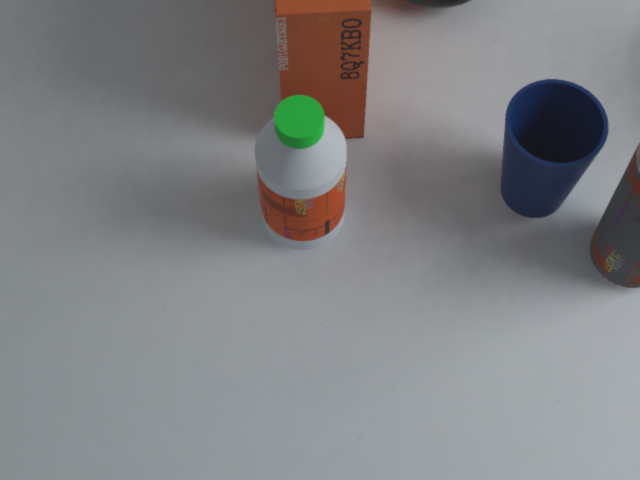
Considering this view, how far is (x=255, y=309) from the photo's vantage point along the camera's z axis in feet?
2.416

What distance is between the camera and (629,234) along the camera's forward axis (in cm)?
67.9

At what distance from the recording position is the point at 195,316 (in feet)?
2.409

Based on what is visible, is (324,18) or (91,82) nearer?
(324,18)

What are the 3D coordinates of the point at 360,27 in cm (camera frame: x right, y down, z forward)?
(2.5, -13.1, 67.3)

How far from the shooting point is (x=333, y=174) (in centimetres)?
67.8

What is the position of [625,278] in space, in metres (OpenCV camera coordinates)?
(0.202, 0.026, 0.725)

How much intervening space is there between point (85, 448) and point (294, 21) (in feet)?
0.980

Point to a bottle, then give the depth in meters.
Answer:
(301, 174), 0.669 meters

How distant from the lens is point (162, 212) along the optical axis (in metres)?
0.768

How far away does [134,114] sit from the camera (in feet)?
2.635

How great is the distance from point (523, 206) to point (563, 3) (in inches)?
7.54

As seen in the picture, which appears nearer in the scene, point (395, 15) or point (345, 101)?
point (345, 101)

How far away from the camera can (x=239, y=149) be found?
0.790m

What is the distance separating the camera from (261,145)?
2.232 ft

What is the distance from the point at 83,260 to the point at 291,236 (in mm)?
145

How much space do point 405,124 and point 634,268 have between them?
19.6 cm

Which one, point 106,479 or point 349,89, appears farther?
point 349,89
